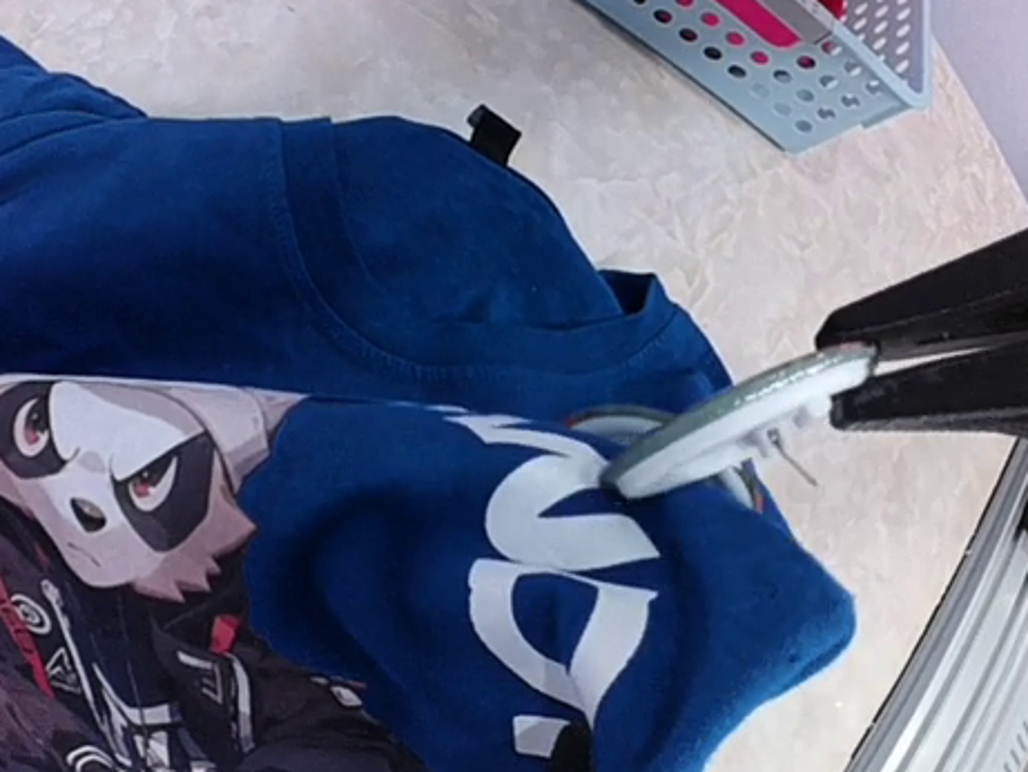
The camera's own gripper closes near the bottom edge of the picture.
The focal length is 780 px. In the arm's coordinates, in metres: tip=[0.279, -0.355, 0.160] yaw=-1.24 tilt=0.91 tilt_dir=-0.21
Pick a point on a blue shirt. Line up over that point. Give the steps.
Blue shirt: at (128, 271)
Spot straight below the gripper: (593, 754)
Error right in the picture ≈ -0.069 m
Error up in the picture ≈ 0.097 m
Picture right, in the arm's axes = (cos(yaw), sin(yaw)) = (cos(-1.24), sin(-1.24)) = (0.325, -0.946)
Picture up, in the arm's axes = (-sin(yaw), cos(yaw)) = (0.946, 0.325)
Move = error right × picture right + error up × picture up = -0.069 × (0.325, -0.946) + 0.097 × (0.946, 0.325) = (0.069, 0.097) m
Target = tip + move = (0.279, -0.355) + (0.069, 0.097) = (0.348, -0.258) m
Distance to move = √(0.069² + 0.097²) = 0.119 m
Lined up to begin with (within 0.02 m)? 0.119 ≥ 0.02, so no
